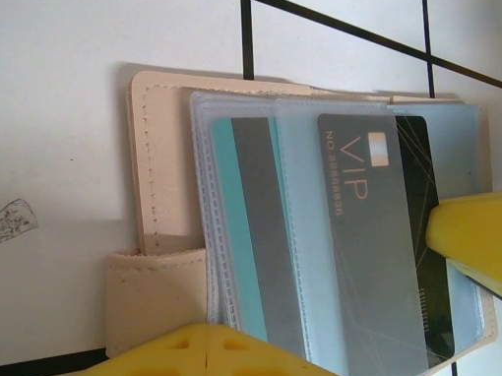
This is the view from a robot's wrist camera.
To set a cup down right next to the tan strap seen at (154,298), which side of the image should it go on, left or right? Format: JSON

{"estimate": "left"}

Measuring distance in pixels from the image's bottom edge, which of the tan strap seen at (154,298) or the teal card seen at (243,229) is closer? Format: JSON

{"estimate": "the tan strap"}

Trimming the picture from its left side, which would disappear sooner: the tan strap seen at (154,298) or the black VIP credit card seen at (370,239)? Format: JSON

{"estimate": "the tan strap"}

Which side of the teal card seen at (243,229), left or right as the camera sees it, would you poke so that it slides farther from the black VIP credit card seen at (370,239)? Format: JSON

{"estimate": "right"}

